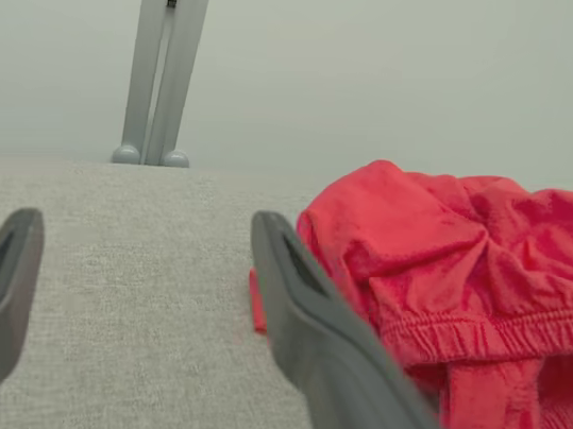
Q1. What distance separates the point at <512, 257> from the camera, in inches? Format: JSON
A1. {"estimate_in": 9.4}

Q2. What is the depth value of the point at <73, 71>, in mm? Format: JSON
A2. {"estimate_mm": 612}

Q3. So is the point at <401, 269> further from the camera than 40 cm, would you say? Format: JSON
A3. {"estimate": false}

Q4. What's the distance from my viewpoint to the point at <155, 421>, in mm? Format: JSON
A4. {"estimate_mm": 206}

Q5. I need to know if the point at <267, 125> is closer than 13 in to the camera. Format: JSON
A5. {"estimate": false}

